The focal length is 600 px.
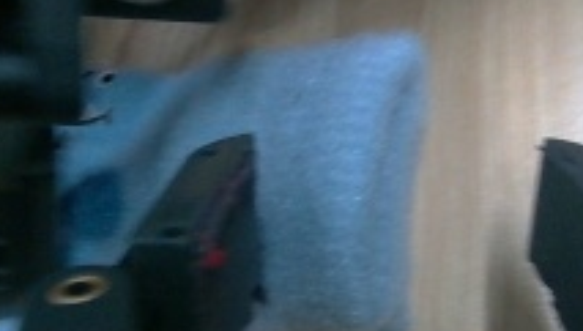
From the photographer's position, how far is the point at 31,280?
0.297 ft

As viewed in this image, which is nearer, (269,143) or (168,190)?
(168,190)

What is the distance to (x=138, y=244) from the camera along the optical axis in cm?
7.1

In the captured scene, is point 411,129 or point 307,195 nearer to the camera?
point 307,195

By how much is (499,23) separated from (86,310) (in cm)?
12.0

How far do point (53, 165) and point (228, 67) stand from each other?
0.064 metres

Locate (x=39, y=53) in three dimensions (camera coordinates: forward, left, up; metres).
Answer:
(0.088, 0.036, 0.016)

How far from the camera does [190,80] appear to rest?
5.98 inches

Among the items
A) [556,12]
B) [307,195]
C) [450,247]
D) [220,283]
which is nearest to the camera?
[220,283]

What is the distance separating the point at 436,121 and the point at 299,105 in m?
0.038

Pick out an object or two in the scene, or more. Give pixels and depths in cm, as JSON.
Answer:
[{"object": "blue glove", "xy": [335, 179], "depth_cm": 10.2}]

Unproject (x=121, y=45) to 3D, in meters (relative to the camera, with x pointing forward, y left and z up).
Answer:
(0.180, 0.050, 0.036)

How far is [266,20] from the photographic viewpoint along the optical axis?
16.8 cm

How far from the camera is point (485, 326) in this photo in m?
0.112

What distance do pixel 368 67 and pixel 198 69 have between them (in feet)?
0.191

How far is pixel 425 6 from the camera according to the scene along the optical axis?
154 millimetres

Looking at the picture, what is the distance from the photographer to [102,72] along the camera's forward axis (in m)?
0.160

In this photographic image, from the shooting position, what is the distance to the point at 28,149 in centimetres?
9.8
